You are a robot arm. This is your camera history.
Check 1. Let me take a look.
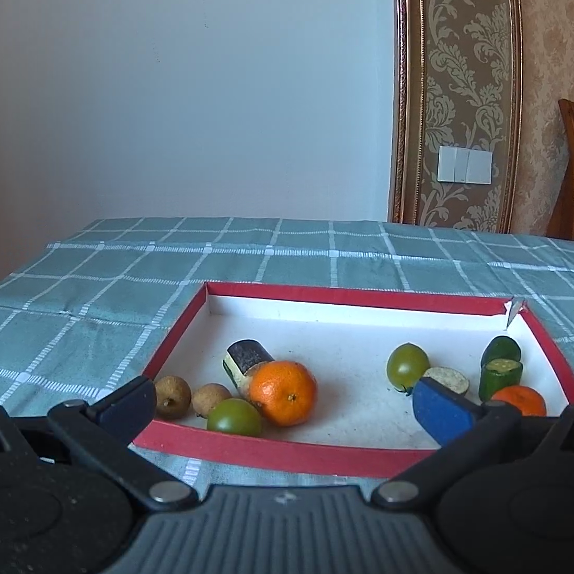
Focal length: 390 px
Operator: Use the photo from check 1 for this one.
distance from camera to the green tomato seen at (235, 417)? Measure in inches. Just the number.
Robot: 8.6
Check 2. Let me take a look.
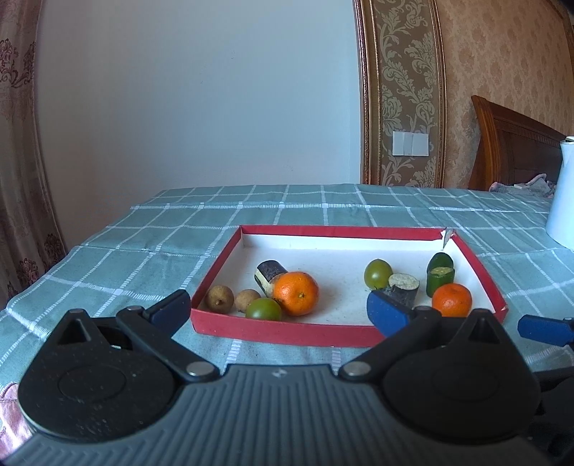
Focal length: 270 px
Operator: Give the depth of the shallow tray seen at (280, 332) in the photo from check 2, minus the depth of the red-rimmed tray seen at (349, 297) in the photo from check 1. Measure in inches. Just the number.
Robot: -6.0
